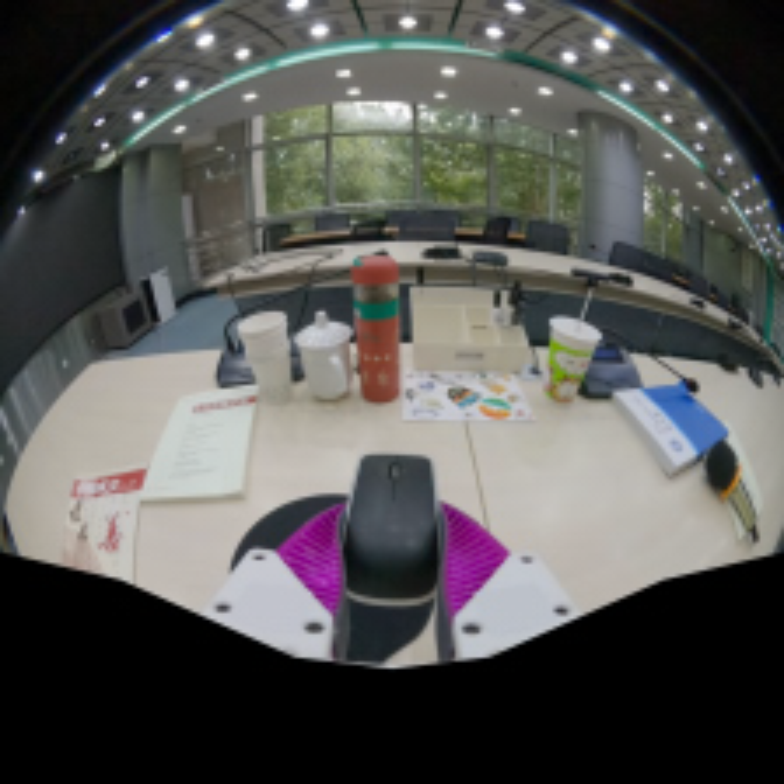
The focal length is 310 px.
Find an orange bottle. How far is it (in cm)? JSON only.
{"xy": [376, 278], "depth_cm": 38.7}
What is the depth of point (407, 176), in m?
3.993
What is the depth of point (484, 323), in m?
0.575
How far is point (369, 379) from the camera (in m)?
0.473
